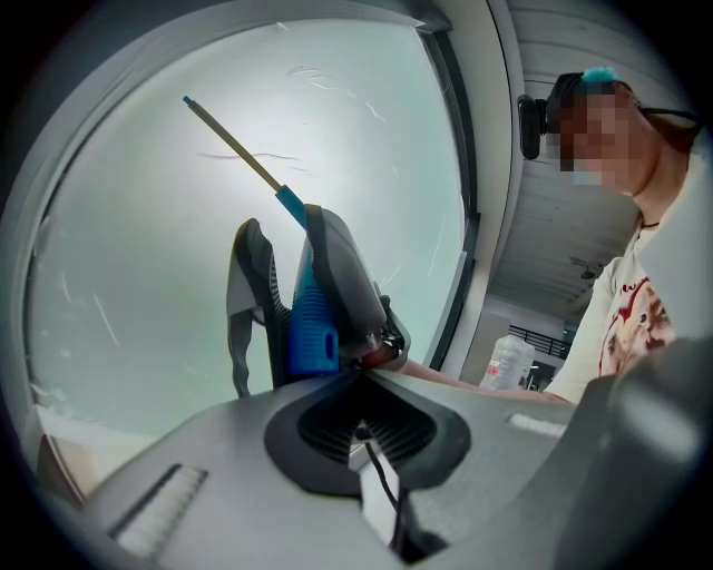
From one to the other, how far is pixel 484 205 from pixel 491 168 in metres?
0.42

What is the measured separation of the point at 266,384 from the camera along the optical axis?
216 mm

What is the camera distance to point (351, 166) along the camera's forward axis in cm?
23.9

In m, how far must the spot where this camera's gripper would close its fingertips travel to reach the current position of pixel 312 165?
0.24

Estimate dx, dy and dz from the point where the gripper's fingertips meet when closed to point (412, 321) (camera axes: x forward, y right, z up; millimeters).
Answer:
(563, 222, -91)

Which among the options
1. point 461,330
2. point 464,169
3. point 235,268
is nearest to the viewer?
point 235,268

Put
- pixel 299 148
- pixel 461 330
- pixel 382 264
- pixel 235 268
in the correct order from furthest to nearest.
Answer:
pixel 461 330, pixel 382 264, pixel 299 148, pixel 235 268

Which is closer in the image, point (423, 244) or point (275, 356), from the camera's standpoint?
point (275, 356)

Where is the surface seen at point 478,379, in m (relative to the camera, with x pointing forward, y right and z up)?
(1.590, 1.436, -1.102)

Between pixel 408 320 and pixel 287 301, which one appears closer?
pixel 287 301

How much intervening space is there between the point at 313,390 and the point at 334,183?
25.6 cm

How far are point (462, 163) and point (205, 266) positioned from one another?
1641 mm

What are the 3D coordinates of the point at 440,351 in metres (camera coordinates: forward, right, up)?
(1.225, 0.670, -0.523)

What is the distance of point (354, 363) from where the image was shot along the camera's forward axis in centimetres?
13.4

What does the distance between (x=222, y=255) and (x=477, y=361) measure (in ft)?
7.89

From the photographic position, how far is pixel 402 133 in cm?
31.4

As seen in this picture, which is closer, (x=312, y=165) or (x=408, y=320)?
(x=312, y=165)

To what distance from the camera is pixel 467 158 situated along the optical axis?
1.03 meters

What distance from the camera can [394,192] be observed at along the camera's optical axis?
34.6cm

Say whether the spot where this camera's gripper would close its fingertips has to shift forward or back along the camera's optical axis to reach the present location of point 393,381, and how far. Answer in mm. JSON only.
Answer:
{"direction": "back", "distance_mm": 26}

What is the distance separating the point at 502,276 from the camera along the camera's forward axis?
95.58 inches

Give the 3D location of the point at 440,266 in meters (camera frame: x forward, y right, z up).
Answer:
(0.841, 0.444, 0.107)

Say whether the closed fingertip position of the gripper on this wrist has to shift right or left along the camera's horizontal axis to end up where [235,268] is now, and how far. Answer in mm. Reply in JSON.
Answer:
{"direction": "left", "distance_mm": 63}

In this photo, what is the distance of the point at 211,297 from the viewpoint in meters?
0.15

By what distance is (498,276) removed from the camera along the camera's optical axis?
250.5cm

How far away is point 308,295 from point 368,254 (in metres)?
0.25

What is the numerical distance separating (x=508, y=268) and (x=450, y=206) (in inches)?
97.16
